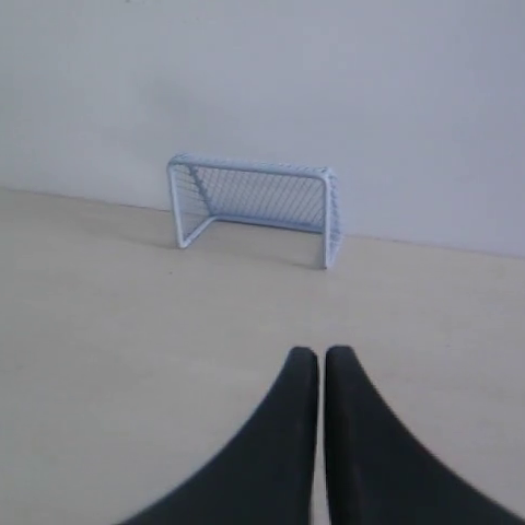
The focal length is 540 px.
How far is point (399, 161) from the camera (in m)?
0.651
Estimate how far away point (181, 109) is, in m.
0.696
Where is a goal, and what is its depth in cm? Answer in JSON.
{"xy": [277, 196], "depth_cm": 71.2}
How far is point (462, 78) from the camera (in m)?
0.583
